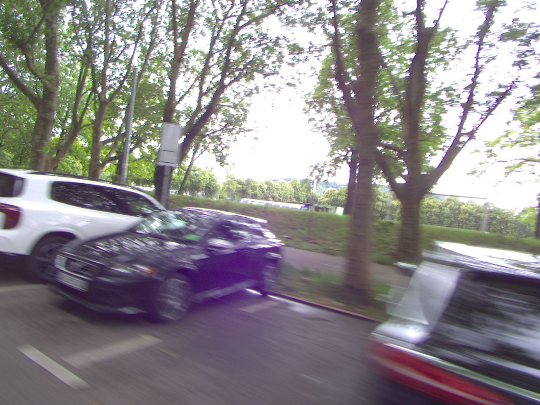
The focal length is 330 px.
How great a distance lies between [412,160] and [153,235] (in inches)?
425

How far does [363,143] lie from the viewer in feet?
21.5

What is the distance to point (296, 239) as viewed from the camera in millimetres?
15666

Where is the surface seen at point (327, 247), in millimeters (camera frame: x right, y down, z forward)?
(2336, 1770, 13583)

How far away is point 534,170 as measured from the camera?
83.0 ft

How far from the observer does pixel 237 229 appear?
7.37m

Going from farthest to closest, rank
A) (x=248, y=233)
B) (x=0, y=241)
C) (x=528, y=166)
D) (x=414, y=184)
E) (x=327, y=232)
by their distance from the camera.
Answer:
(x=528, y=166)
(x=327, y=232)
(x=414, y=184)
(x=248, y=233)
(x=0, y=241)

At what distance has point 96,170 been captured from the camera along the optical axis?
23.2 meters

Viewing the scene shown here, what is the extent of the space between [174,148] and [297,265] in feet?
15.9

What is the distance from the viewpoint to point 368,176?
6.52 m

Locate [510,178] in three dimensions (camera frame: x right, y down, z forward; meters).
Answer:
(18.31, -1.77, 25.82)

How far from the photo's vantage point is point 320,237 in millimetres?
16818

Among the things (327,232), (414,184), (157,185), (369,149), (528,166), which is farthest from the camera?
(528,166)

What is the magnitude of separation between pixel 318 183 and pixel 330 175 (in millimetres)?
1700

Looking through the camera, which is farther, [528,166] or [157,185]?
[528,166]

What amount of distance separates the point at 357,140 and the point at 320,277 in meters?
3.27

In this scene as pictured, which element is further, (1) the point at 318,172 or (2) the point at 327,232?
(1) the point at 318,172

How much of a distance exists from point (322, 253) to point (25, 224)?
9955mm

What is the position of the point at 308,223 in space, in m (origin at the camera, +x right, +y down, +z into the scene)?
(2.27, 1.19, 19.32)

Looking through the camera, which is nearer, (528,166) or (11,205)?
(11,205)

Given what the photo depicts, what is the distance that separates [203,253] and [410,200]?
10.1m

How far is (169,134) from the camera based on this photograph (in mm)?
9853

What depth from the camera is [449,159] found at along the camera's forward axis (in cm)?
1294
